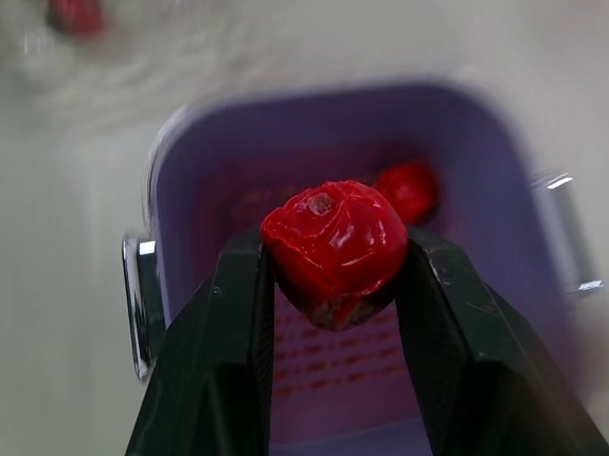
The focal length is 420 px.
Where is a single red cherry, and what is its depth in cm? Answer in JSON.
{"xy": [335, 250], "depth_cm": 7.5}
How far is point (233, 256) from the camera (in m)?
0.075
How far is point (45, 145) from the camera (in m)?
0.236
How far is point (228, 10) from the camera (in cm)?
25.8
